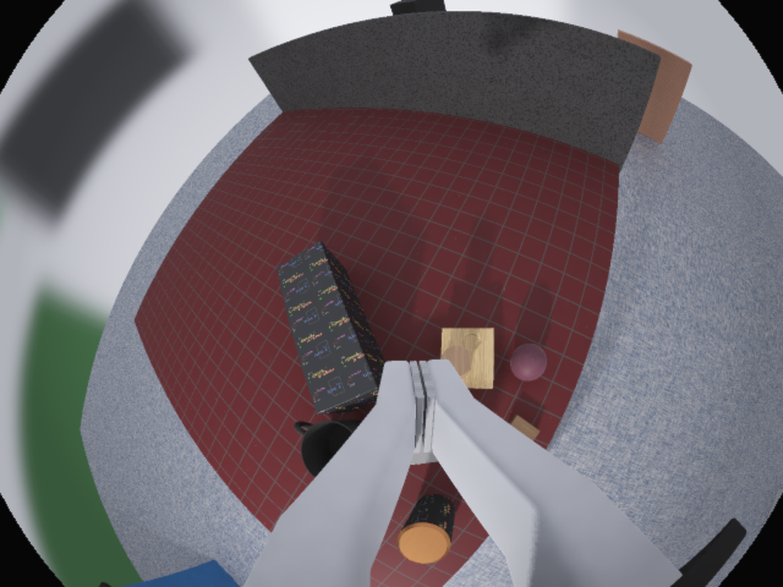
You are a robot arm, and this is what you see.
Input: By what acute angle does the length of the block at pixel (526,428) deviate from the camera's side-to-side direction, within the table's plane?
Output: ~41°
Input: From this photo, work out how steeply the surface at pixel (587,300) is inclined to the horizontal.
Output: ~0°
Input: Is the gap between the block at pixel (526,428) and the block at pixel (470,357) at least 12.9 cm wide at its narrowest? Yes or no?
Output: no
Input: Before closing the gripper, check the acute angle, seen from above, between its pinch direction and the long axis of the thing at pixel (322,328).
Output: ~67°
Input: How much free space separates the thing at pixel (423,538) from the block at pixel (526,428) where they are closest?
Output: ~14.5 cm
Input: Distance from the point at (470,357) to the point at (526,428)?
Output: ~15.9 cm
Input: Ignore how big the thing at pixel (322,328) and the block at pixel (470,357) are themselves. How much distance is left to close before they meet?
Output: ~7.0 cm
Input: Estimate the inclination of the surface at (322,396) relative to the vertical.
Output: ~90°
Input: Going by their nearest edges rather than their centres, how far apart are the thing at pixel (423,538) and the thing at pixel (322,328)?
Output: ~18.1 cm
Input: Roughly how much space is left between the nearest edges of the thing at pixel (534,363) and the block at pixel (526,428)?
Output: ~5.3 cm
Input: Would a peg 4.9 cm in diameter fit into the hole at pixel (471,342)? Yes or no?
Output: no
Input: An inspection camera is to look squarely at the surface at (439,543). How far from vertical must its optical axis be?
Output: ~2°
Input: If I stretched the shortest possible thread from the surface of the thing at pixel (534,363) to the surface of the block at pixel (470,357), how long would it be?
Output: ~2.7 cm
